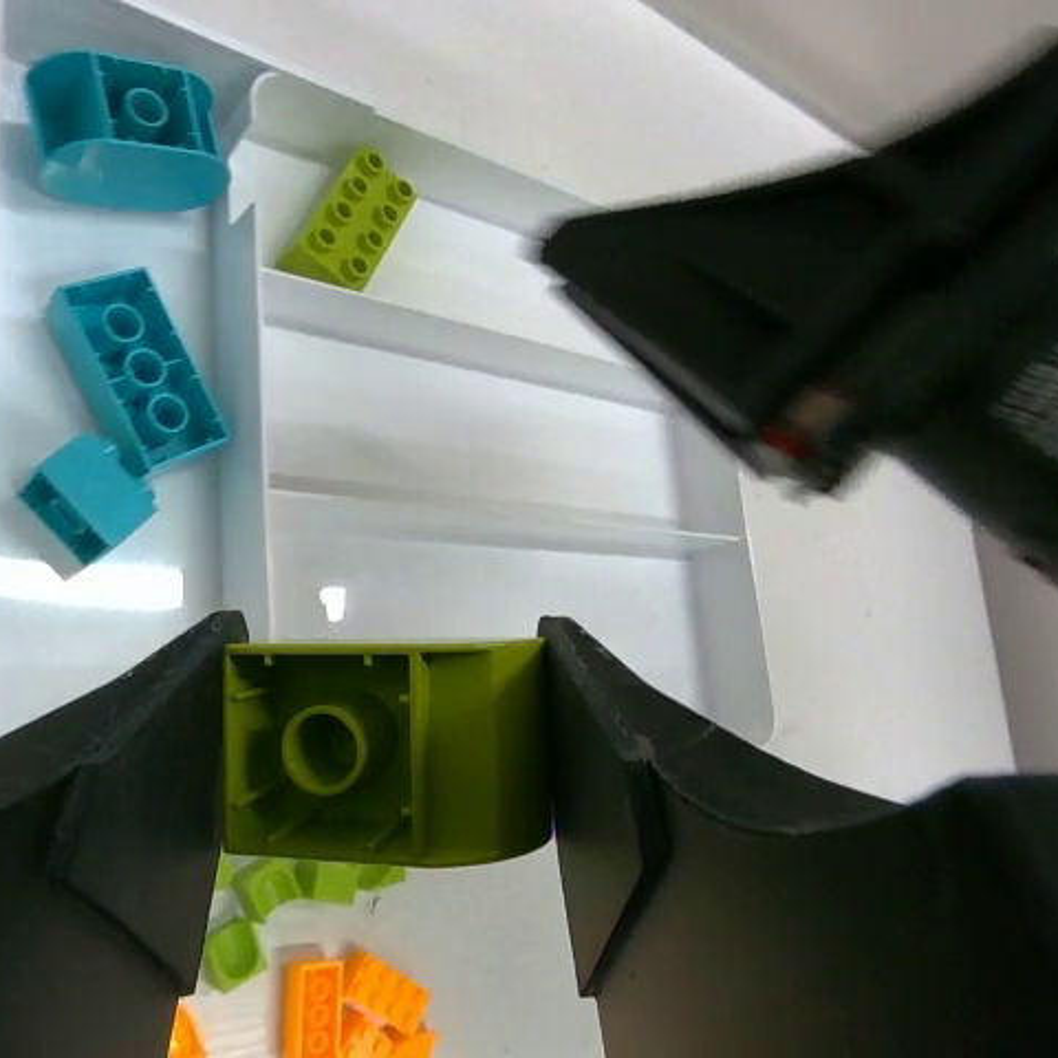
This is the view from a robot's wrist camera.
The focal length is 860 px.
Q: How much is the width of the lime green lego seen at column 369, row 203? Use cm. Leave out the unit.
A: 3.0
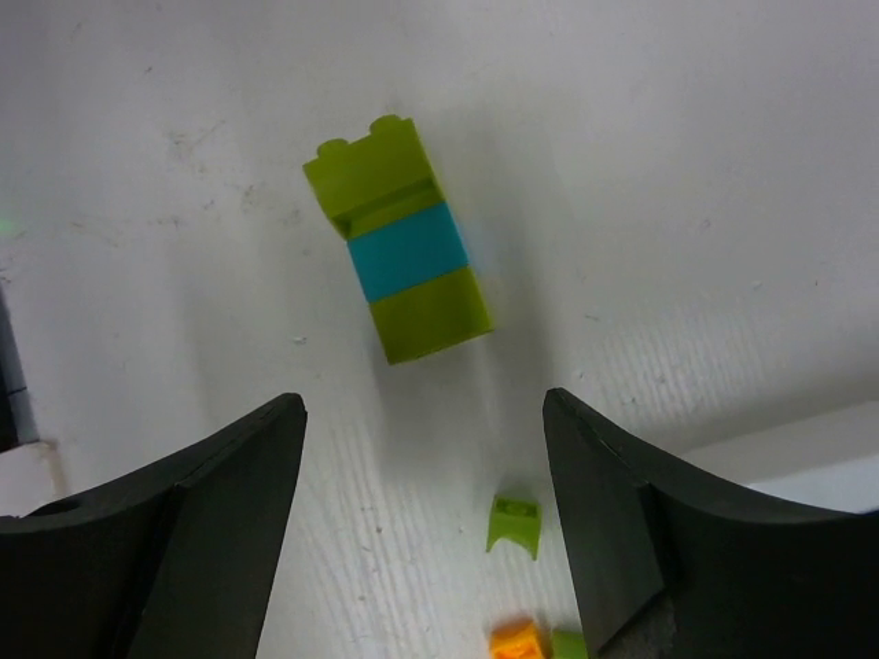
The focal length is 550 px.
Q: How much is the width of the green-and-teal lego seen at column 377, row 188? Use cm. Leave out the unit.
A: 3.0
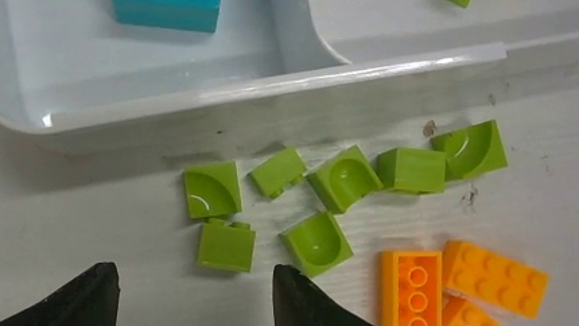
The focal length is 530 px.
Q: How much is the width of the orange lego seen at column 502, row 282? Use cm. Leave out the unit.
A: 1.6
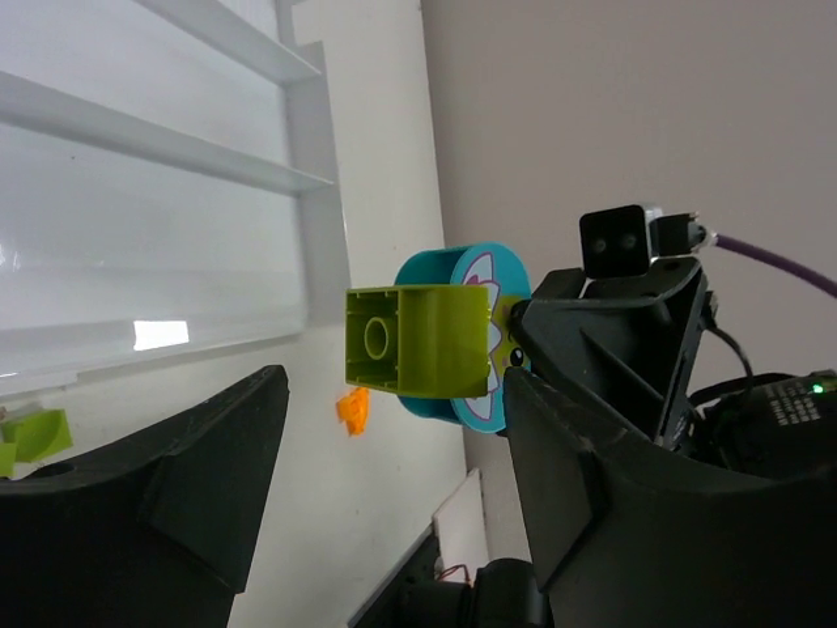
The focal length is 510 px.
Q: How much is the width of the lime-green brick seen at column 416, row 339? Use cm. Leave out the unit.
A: 3.2
